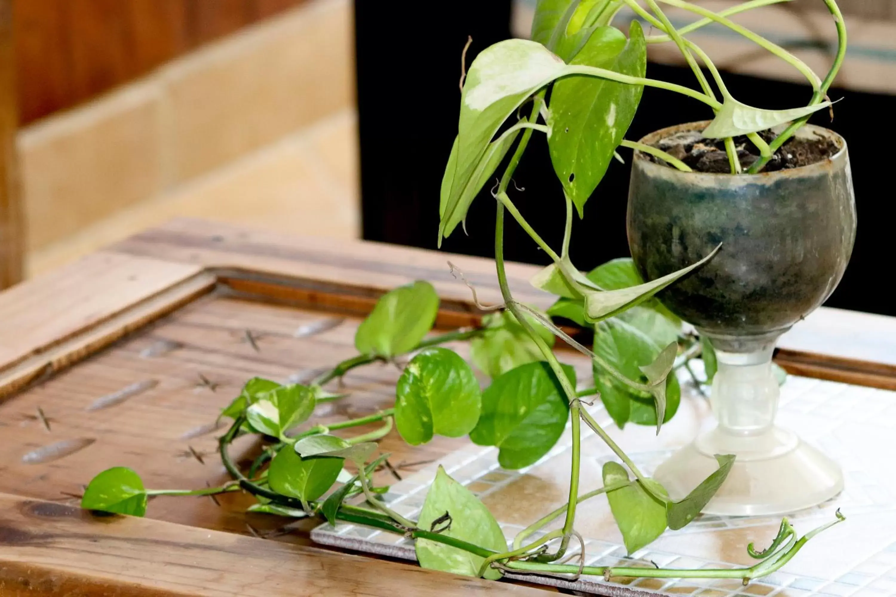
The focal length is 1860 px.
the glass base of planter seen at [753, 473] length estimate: 9.0 cm
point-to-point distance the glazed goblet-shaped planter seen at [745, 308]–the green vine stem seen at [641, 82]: 12.4 cm
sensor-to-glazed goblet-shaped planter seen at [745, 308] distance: 85.8 cm
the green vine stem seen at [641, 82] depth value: 80.4 cm
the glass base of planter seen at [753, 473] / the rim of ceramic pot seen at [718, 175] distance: 16.0 cm
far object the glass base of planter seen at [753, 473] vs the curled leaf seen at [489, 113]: the glass base of planter
